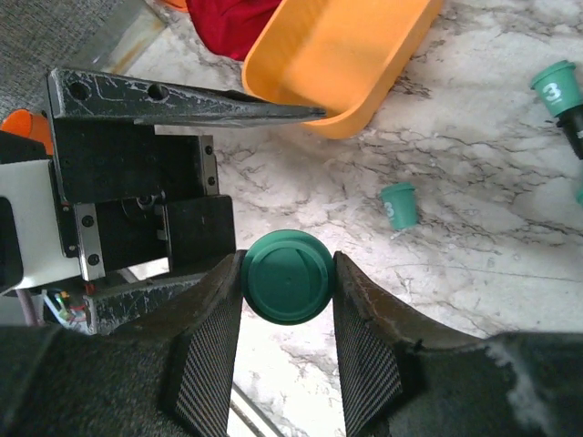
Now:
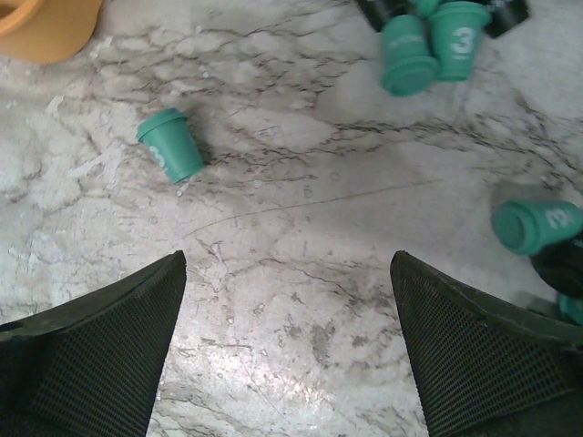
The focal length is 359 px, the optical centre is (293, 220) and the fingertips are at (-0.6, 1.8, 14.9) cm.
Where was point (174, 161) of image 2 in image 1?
[400, 216]
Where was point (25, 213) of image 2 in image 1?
[290, 223]
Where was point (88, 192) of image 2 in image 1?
[332, 220]
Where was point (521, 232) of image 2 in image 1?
out of view
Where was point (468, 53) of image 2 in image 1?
out of view
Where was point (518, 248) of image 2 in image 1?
out of view
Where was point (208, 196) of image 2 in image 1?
[412, 244]
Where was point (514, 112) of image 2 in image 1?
out of view
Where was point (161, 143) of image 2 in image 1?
[395, 202]
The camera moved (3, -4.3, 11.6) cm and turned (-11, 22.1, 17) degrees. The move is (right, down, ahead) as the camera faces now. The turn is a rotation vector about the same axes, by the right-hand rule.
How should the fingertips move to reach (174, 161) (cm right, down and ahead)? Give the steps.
In image 1: (400, 216)
Lens distortion: small
Corrected for the turn = (400, 216) rotated by (11, -22.1, -17) degrees = (245, 137)
Shift in x = 245 - 174 = 71 px
Pixels from centre = 245 - 293 = -48 px
Depth = (focal length * move right - pixels from centre * move ahead) / shift = (359 * 3 - (-48) * 11.6) / 71 = (1077 - (-556.8)) / 71 = 1633.8 / 71 = 23.0 cm
Right of the camera = (x - centre x) * depth / focal length = (174 - 293) * 23.0 / 359 = -7.6 cm
Down from the camera = (y - centre y) * depth / focal length = (161 - 220) * 23.0 / 359 = -3.8 cm
From the fingertips = (right, down, depth) - fingertips = (-7.6, -3.8, 23.0) - (-0.6, 1.8, 14.9) = (-7.0, -5.6, 8.1) cm
Between the fingers? no
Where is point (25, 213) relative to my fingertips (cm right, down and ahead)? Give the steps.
In image 1: (290, 223)
Lens distortion: small
Corrected for the turn = (290, 223) rotated by (11, -22.1, -17) degrees = (134, 174)
Shift in x = 134 - 25 = 109 px
Pixels from centre = 134 - 293 = -159 px
Depth = (focal length * move right - pixels from centre * move ahead) / shift = (359 * 3 - (-159) * 11.6) / 109 = (1077 - (-1844.4)) / 109 = 2921.4 / 109 = 26.8 cm
Right of the camera ≈ -20.3 cm
Down from the camera ≈ -0.5 cm
From the fingertips = (right, down, depth) - fingertips = (-20.3, -0.5, 26.8) - (-0.6, 1.8, 14.9) = (-19.7, -2.3, 11.9) cm
Between the fingers? no
